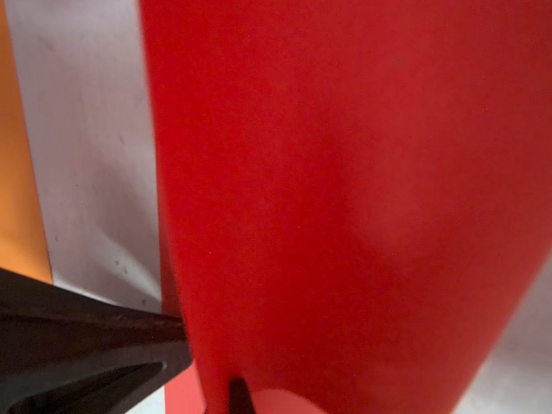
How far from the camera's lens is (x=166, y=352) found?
10.4 cm

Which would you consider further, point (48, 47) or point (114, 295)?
point (114, 295)

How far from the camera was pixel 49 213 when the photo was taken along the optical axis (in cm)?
12.7

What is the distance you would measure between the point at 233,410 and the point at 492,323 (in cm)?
7.1

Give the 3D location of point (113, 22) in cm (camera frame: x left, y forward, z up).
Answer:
(5.1, 9.0, 5.3)

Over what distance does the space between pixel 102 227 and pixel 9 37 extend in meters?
0.074

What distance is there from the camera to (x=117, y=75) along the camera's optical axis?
0.313 ft

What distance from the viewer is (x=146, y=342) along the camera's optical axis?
0.097 metres

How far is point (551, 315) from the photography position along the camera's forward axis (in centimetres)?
8.1

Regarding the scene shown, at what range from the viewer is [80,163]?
11.2cm

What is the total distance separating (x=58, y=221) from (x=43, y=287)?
0.048m

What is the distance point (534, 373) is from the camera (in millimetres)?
86

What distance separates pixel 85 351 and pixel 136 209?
5.0cm

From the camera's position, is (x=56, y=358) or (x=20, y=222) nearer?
(x=56, y=358)

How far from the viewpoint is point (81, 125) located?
0.349 ft

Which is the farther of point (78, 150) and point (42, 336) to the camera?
point (78, 150)

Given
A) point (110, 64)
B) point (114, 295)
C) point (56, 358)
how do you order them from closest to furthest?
point (56, 358) < point (110, 64) < point (114, 295)

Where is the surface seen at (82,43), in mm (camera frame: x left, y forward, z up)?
(65, 95, 51)

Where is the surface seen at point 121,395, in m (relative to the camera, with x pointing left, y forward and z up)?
(0.057, 0.100, -0.065)

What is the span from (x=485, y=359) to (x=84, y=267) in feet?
0.511

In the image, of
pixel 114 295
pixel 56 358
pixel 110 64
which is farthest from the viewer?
pixel 114 295

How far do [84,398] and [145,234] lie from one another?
0.200 ft

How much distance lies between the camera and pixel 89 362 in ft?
0.265
